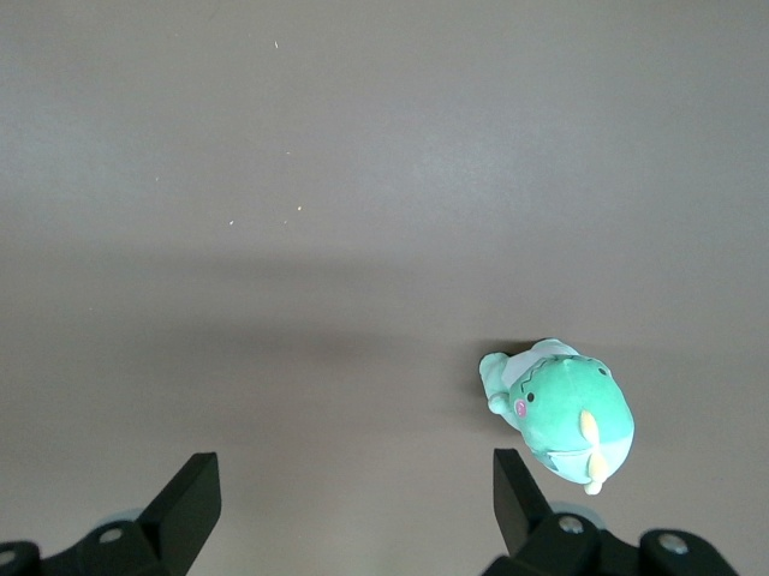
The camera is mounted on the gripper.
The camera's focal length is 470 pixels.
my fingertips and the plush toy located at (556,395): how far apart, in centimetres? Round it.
28 cm
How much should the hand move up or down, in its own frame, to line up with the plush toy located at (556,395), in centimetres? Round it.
down by 6 cm
